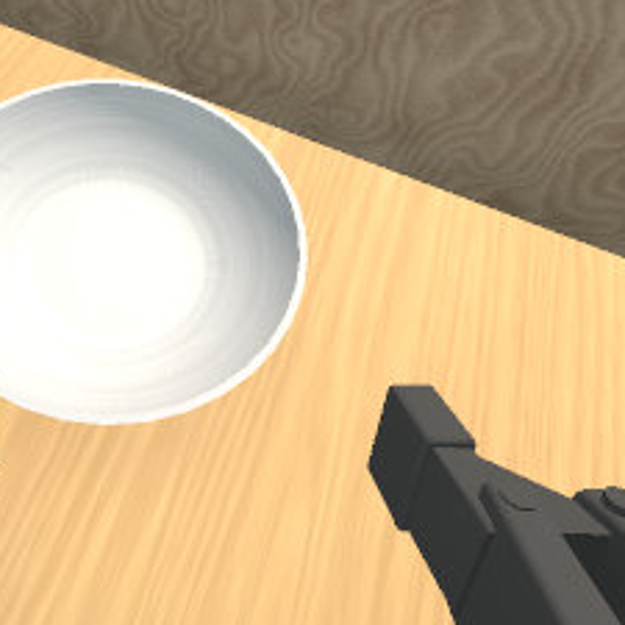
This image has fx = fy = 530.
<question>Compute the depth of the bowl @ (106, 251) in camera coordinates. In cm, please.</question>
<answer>I'd estimate 20.8 cm.</answer>
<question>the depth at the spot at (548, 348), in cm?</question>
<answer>27.4 cm.</answer>
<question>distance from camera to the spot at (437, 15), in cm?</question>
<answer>The depth is 24.0 cm.</answer>
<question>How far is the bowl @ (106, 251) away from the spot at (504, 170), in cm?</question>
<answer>Somewhere around 21.0 cm.</answer>
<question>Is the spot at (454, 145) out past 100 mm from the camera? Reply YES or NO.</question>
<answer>YES</answer>
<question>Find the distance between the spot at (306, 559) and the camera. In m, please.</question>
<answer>About 0.200 m from the camera.</answer>
